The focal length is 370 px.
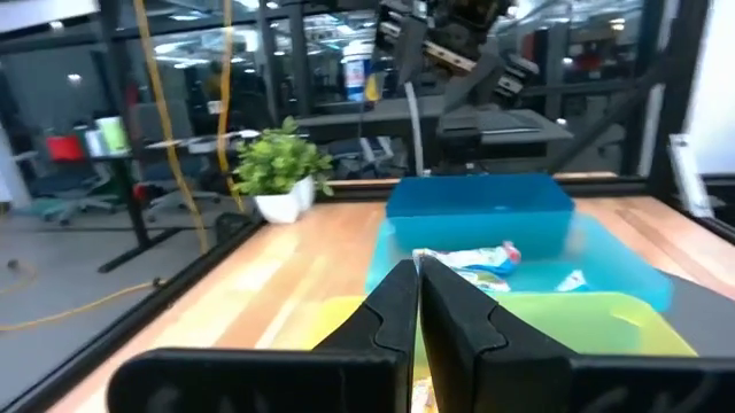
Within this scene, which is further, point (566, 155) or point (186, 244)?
point (186, 244)

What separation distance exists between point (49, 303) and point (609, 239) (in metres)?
2.938

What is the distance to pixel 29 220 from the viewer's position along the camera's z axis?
12.630 feet

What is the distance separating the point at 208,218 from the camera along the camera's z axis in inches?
133.65

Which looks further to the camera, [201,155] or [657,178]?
[201,155]

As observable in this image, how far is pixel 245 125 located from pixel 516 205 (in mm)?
2701

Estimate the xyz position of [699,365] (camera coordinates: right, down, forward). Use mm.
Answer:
(30, 14, 33)

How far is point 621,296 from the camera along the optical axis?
29.6 centimetres

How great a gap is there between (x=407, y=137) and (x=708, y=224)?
0.693 metres

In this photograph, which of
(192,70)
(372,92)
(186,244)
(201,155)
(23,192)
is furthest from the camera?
(23,192)

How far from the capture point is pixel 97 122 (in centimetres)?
228.4

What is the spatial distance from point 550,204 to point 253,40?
345.8 centimetres

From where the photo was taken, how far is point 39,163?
3.940 m

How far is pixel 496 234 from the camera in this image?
486mm

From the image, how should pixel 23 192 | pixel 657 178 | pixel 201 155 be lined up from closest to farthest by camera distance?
pixel 657 178, pixel 201 155, pixel 23 192

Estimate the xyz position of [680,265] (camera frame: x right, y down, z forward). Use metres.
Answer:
(0.383, 0.068, 0.453)

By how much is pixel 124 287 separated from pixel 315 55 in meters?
2.090

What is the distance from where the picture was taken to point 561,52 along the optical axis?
3.002m

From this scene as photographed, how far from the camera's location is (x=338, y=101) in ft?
4.188

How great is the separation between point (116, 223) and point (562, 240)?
4072 millimetres

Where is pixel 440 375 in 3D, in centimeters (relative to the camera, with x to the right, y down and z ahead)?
(1.5, 3.6, 8.0)

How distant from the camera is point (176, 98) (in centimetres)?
372.3

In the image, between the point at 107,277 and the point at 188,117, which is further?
the point at 188,117
